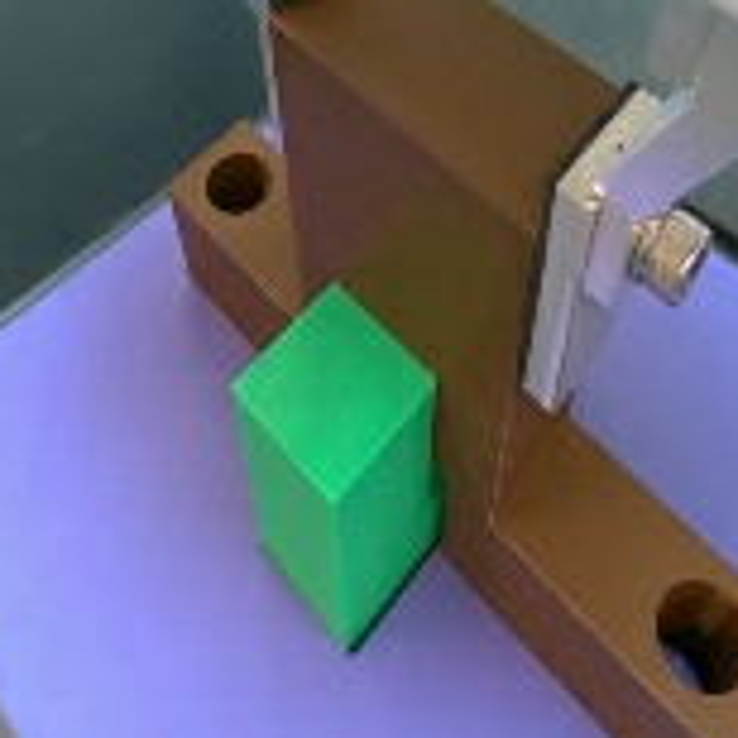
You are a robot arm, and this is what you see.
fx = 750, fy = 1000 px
- depth at the point at (601,232) (centimetres): 10.8
- measured distance the point at (601,232) to the point at (682,433) (centimetres): 12.8
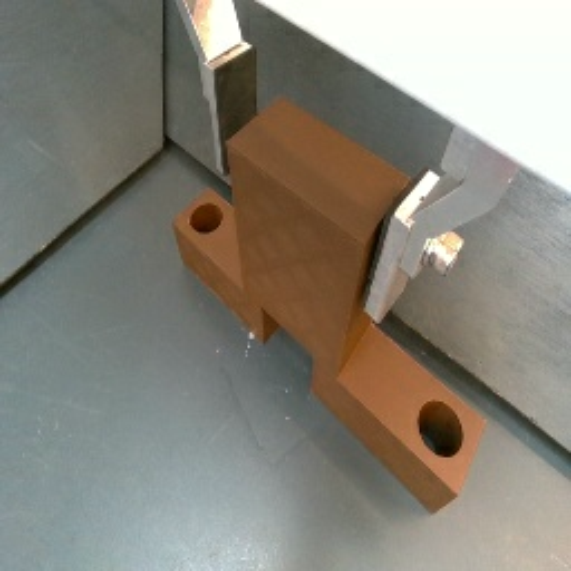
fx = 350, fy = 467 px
- depth at the point at (264,284) (centimetres): 16.5
- measured distance the point at (373,268) to the point at (299,418) (centimetres): 8.8
